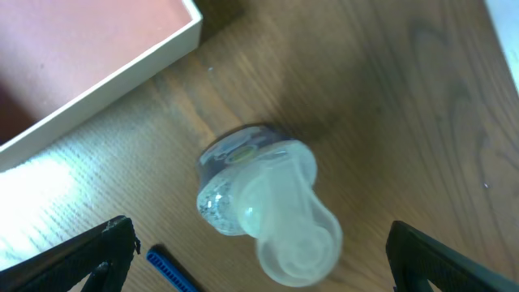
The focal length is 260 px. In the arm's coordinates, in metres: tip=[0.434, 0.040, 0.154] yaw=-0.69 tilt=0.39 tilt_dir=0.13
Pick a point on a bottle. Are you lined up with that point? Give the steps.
Bottle: at (258, 202)
Spot straight below the gripper: (236, 203)
Offset right in the picture ≈ 0.008 m
Offset up in the picture ≈ 0.003 m
Picture right, in the arm's axes = (cos(yaw), sin(yaw)) = (cos(-0.69), sin(-0.69)) = (0.771, -0.637)
Picture up, in the arm's axes = (-sin(yaw), cos(yaw)) = (0.637, 0.771)
Move = offset right · picture right + offset up · picture up = 0.008 · (0.771, -0.637) + 0.003 · (0.637, 0.771) = (0.008, -0.003) m
Target = tip + move = (0.434, 0.040) + (0.008, -0.003) = (0.442, 0.037) m
Distance to move = √(0.008² + (-0.003)²) = 0.009 m
Lined up (within 0.02 m)? 0.009 < 0.02, so yes
